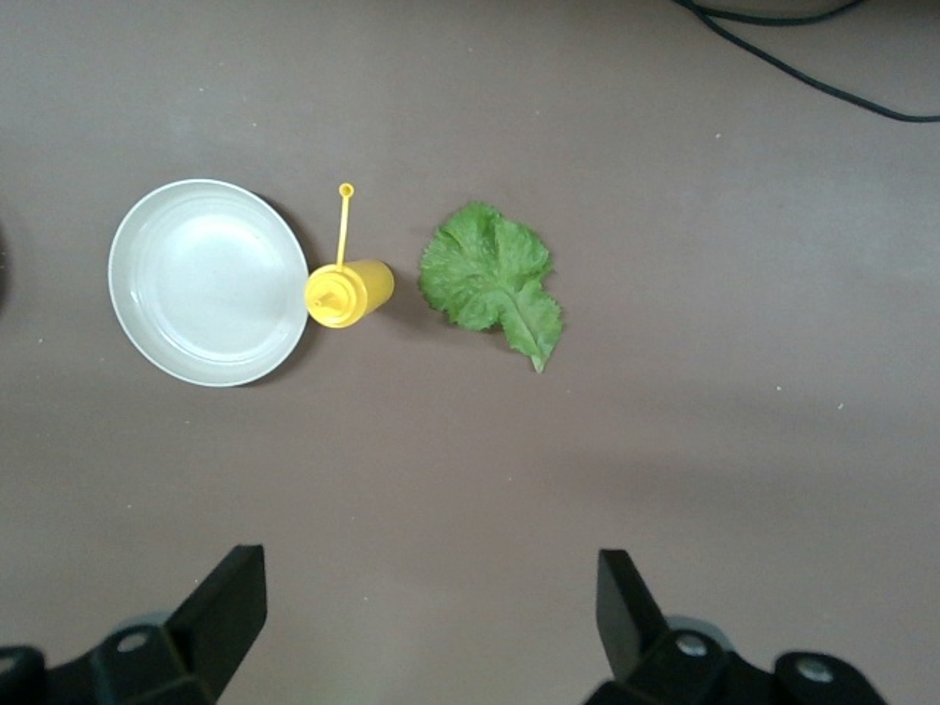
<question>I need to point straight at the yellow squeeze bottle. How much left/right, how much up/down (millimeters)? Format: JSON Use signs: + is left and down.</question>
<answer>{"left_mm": 80, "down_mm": -75}</answer>
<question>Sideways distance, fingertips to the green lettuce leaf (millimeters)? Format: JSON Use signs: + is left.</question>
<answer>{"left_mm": -26}</answer>
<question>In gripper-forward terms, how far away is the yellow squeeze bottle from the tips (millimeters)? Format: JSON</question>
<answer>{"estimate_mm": 256}</answer>
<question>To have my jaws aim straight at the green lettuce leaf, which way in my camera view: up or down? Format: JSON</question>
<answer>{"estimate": "up"}</answer>
